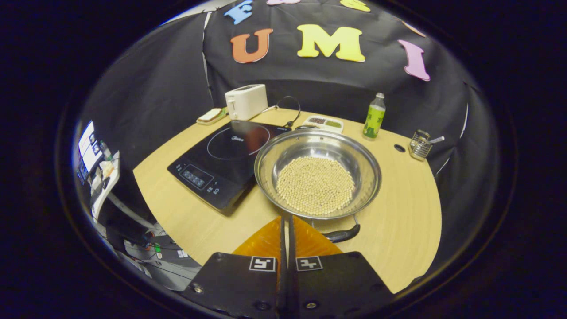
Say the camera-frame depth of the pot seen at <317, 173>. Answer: Looks like 0.354 m.
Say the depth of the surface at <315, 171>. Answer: Looks like 0.358 m.
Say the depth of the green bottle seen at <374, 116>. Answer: Looks like 0.408 m.
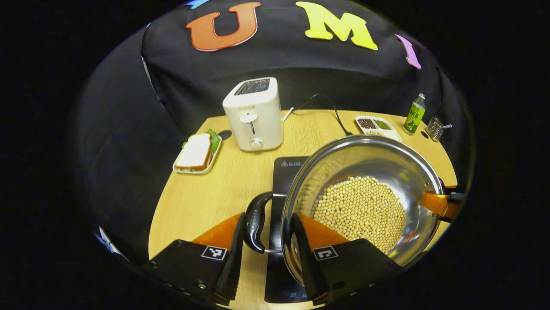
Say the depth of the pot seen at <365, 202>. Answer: Looks like 0.172 m.
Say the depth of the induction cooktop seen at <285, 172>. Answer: Looks like 0.250 m.
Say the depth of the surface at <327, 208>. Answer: Looks like 0.180 m.
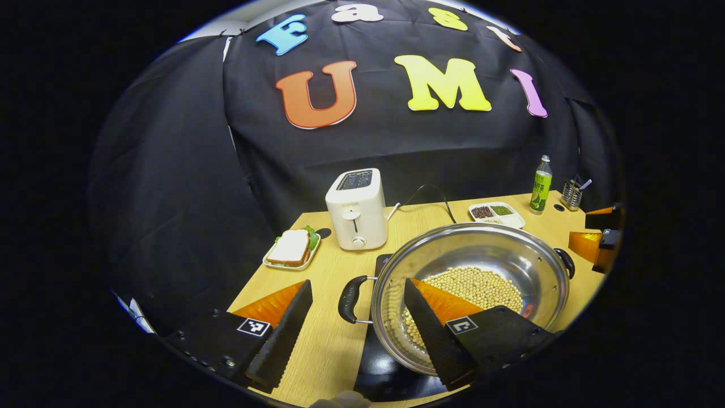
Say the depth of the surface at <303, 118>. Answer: Looks like 0.556 m.
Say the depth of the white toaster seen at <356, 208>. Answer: Looks like 0.368 m.
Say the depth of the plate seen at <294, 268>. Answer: Looks like 0.375 m.
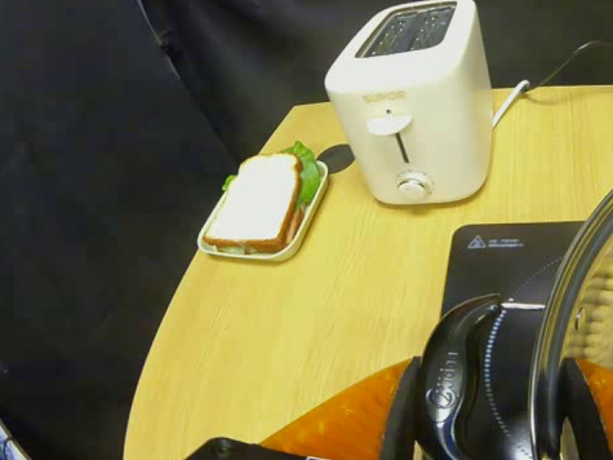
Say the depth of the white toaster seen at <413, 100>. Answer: Looks like 0.295 m.
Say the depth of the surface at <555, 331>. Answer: Looks like 0.115 m.
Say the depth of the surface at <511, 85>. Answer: Looks like 0.522 m.
